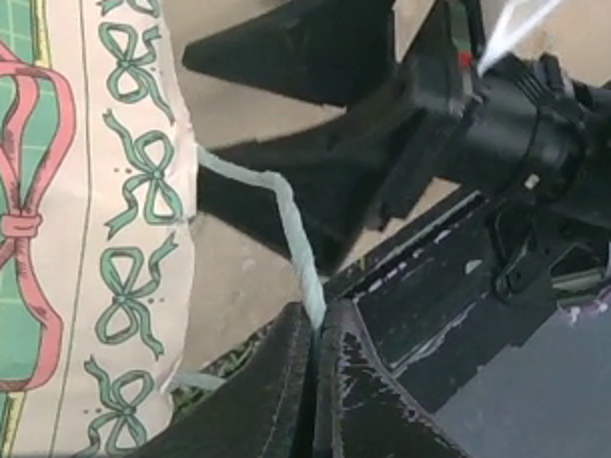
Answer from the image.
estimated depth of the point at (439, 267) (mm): 547
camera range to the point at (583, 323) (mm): 664
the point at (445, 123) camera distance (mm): 243
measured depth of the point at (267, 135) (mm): 450
